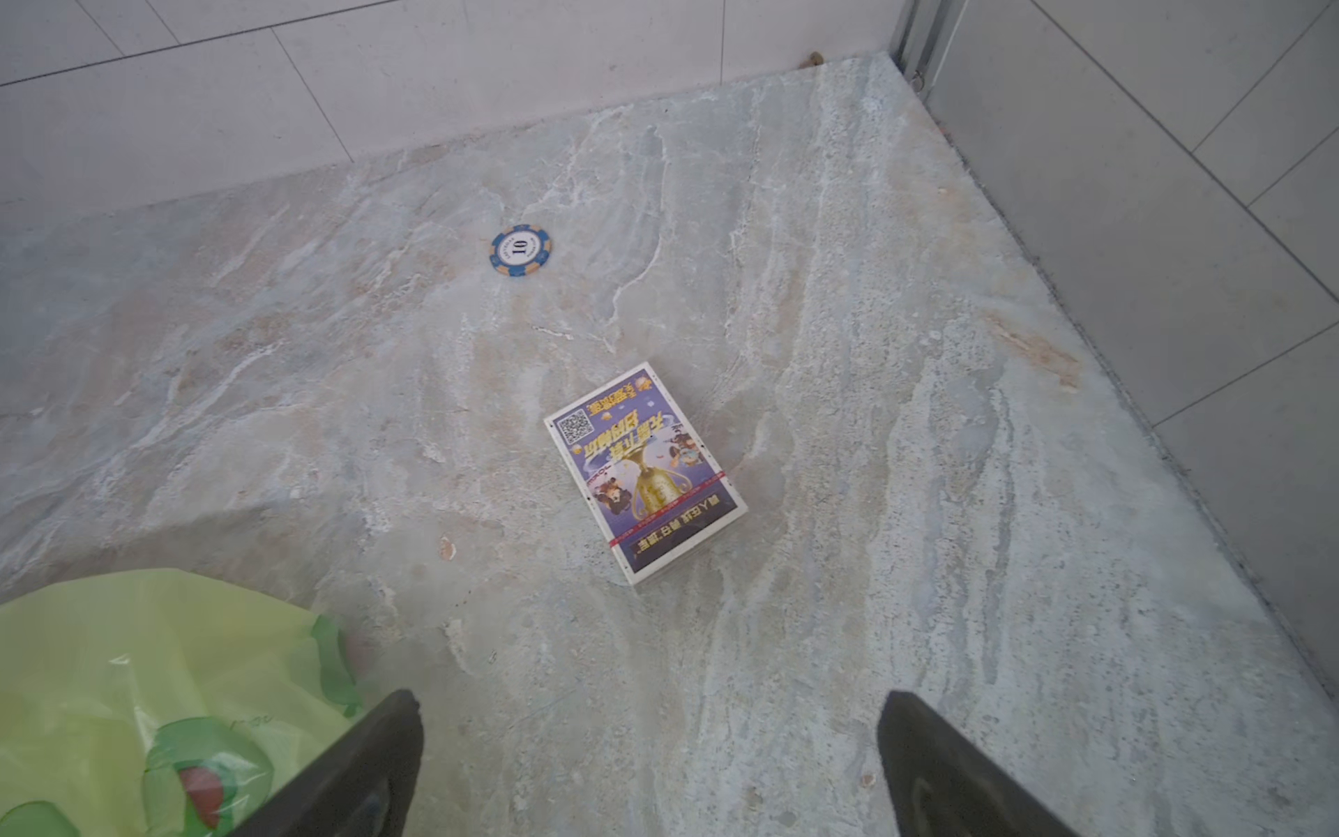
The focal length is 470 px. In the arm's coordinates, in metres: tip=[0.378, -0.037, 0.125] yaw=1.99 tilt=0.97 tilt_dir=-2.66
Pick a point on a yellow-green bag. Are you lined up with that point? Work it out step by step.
Yellow-green bag: at (144, 652)
Spot straight below the gripper: (676, 714)
Gap right in the picture ≈ -0.178 m
Gap up in the picture ≈ 0.016 m
Picture right, in the arm's axes = (cos(yaw), sin(yaw)) = (cos(1.99), sin(1.99)) = (-0.407, 0.913)
Picture up, in the arm's axes = (-sin(yaw), cos(yaw)) = (-0.913, -0.407)
Move = gap right × picture right + gap up × picture up = -0.178 × (-0.407, 0.913) + 0.016 × (-0.913, -0.407) = (0.058, -0.169) m
Target = tip + move = (0.378, -0.037) + (0.058, -0.169) = (0.436, -0.206) m
Length of the move = √(0.058² + (-0.169)²) = 0.179 m
Lined up (within 0.02 m)? 0.179 ≥ 0.02, so no
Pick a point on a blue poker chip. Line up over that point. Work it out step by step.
Blue poker chip: at (521, 250)
Spot straight below the gripper: (676, 714)
Gap right in the picture ≈ -0.096 m
Gap up in the picture ≈ 0.250 m
Picture right, in the arm's axes = (cos(yaw), sin(yaw)) = (cos(1.99), sin(1.99)) = (-0.407, 0.913)
Picture up, in the arm's axes = (-sin(yaw), cos(yaw)) = (-0.913, -0.407)
Move = gap right × picture right + gap up × picture up = -0.096 × (-0.407, 0.913) + 0.250 × (-0.913, -0.407) = (-0.189, -0.189) m
Target = tip + move = (0.378, -0.037) + (-0.189, -0.189) = (0.189, -0.226) m
Length of the move = √((-0.189)² + (-0.189)²) = 0.267 m
Already lined up (within 0.02 m)? 0.267 ≥ 0.02, so no
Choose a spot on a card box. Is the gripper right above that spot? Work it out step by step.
Card box: at (645, 471)
Spot straight below the gripper: (676, 714)
Gap right in the picture ≈ -0.011 m
Gap up in the picture ≈ 0.091 m
Picture right, in the arm's axes = (cos(yaw), sin(yaw)) = (cos(1.99), sin(1.99)) = (-0.407, 0.913)
Picture up, in the arm's axes = (-sin(yaw), cos(yaw)) = (-0.913, -0.407)
Move = gap right × picture right + gap up × picture up = -0.011 × (-0.407, 0.913) + 0.091 × (-0.913, -0.407) = (-0.079, -0.047) m
Target = tip + move = (0.378, -0.037) + (-0.079, -0.047) = (0.299, -0.084) m
Length of the move = √((-0.079)² + (-0.047)²) = 0.092 m
Lined up (within 0.02 m)? 0.092 ≥ 0.02, so no
